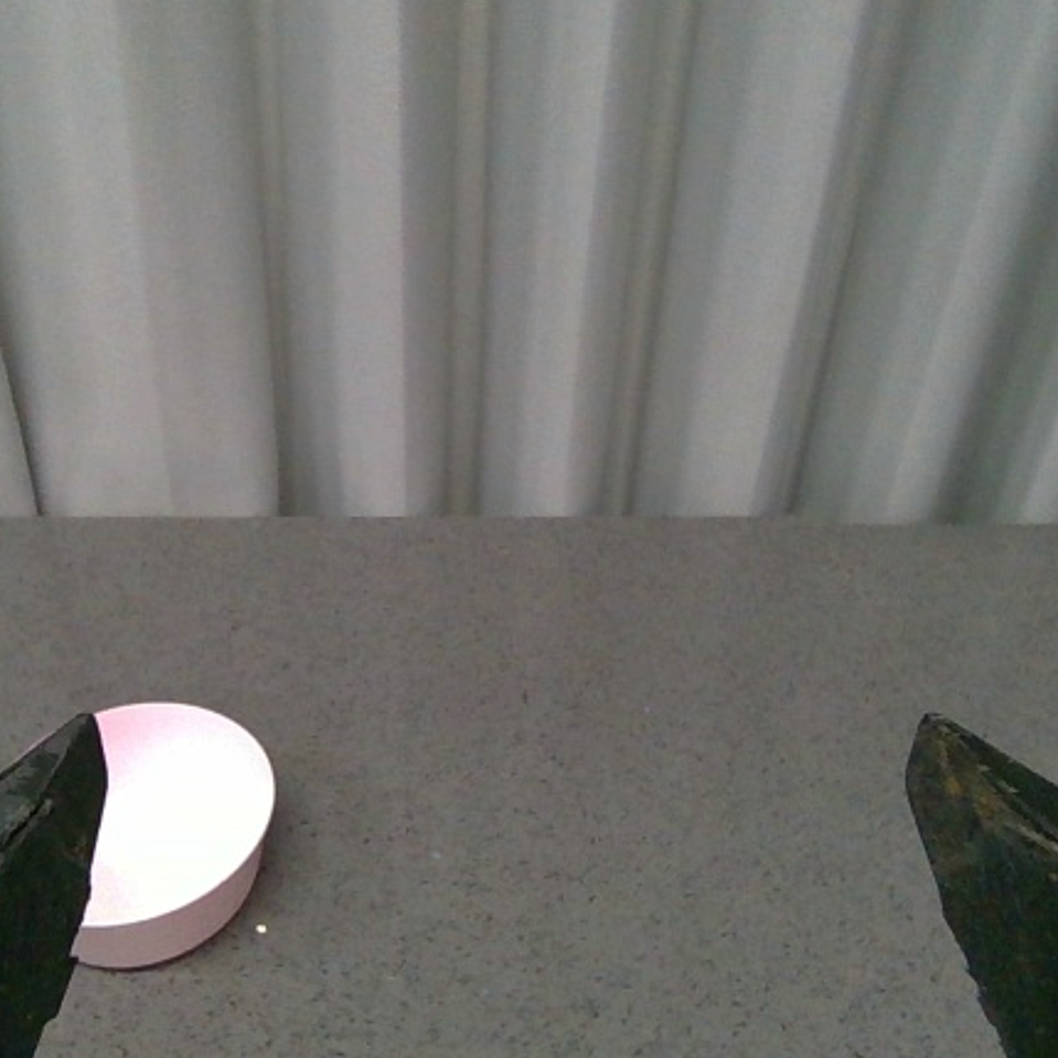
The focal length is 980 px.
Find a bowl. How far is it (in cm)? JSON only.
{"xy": [180, 835], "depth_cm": 45.5}
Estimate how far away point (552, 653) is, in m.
0.57
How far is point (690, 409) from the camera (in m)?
0.72
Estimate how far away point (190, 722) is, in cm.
46.6
